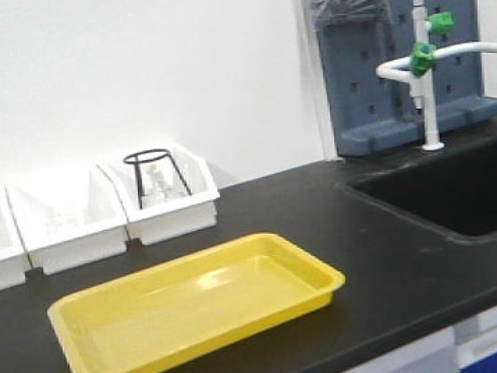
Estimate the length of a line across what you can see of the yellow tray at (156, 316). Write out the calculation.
Real size ~ 33.1 cm
Endpoints: (64, 354), (309, 254)
Size in the image = sqrt((309 - 64)**2 + (354 - 254)**2) = 265 px
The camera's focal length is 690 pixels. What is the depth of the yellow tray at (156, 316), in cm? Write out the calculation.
Depth = focal length * real size / size in the image = 690 * 33.1 / 265 = 86.2 cm
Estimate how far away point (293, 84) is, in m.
1.44
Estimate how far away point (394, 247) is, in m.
1.01
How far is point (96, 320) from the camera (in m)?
0.93
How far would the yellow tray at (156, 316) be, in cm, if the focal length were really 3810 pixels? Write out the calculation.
Depth = focal length * real size / size in the image = 3810 * 33.1 / 265 = 475.9 cm
